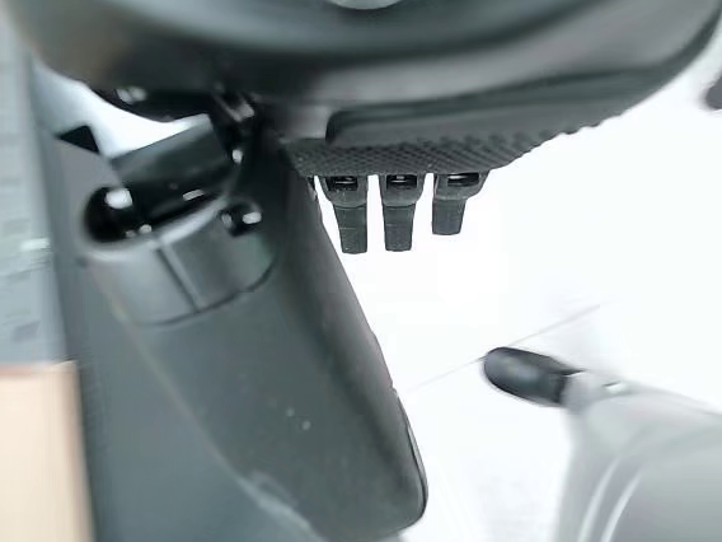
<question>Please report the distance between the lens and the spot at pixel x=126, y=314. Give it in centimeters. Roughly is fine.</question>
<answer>6 cm.</answer>
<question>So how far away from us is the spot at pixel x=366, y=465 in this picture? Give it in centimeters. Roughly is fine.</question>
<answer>9 cm.</answer>
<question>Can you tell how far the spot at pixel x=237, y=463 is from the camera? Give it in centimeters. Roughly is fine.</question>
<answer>8 cm.</answer>
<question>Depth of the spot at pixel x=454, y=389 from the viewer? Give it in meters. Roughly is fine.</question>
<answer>0.59 m.</answer>
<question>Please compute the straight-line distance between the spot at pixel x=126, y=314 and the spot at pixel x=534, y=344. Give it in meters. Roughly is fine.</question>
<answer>0.59 m.</answer>
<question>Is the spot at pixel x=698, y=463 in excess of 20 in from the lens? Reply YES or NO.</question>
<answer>NO.</answer>
